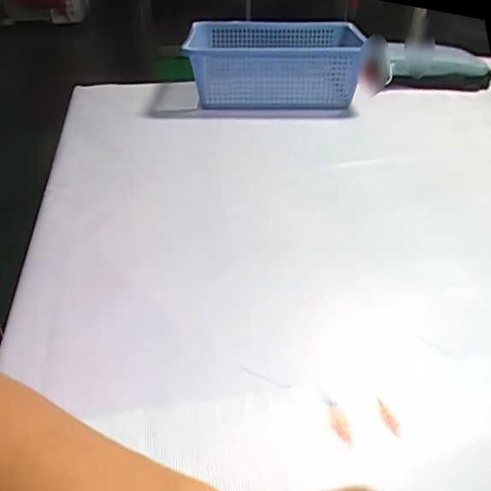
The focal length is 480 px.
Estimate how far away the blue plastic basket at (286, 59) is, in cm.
82.1
